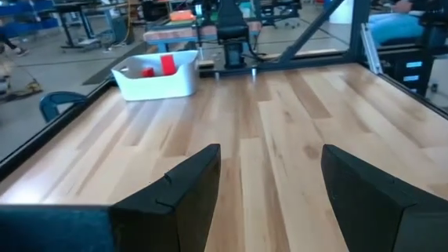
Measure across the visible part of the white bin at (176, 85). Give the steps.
True span ≈ 18.8 cm
Edge pixels: (116, 79), (196, 72)
Apparent span = √((196 − 116)² + (79 − 72)²) = 80 px
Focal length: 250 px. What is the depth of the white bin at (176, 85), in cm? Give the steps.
Distance from the camera = focal length × true span / apparent span = 250 × 18.8 / 80 = 58.8 cm
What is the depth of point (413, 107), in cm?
48.3
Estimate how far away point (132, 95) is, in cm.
61.9
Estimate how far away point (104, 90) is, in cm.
69.9
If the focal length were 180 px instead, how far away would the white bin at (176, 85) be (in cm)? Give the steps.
Distance from the camera = focal length × true span / apparent span = 180 × 18.8 / 80 = 42.3 cm
